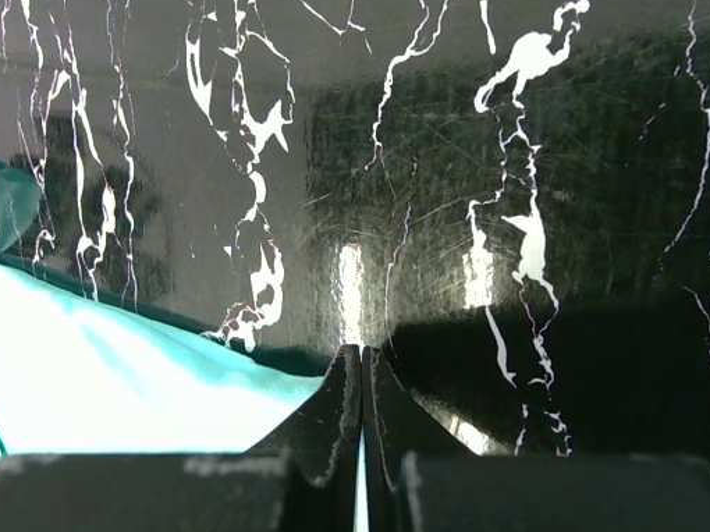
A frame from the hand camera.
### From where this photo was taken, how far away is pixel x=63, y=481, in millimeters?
33 mm

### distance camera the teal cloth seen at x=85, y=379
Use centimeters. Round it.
27 cm

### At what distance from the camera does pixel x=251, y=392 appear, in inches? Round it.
7 in

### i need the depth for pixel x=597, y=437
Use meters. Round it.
0.12 m

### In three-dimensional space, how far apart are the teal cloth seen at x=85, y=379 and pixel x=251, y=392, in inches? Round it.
5 in

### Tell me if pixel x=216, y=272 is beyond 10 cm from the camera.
yes

